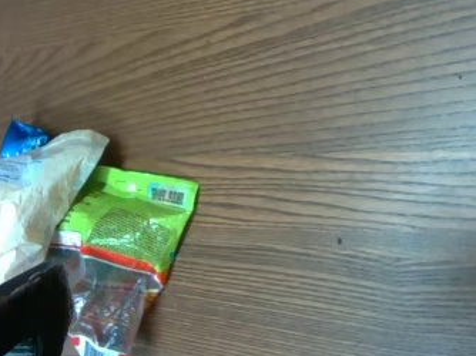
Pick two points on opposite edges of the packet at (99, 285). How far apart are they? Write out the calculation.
Actual span ≈ 14.6 cm
Endpoints: (75, 348), (143, 173)
Span in pixels = √((143 - 75)² + (348 - 173)²) = 188 px
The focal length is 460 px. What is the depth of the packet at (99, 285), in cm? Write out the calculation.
Depth = focal length · actual span / span in pixels = 460 · 14.6 / 188 = 35.7 cm
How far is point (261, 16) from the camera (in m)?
0.389
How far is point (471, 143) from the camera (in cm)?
30.7
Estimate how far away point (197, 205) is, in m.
0.390
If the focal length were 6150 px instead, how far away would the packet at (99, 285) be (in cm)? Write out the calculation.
Depth = focal length · actual span / span in pixels = 6150 · 14.6 / 188 = 477.6 cm
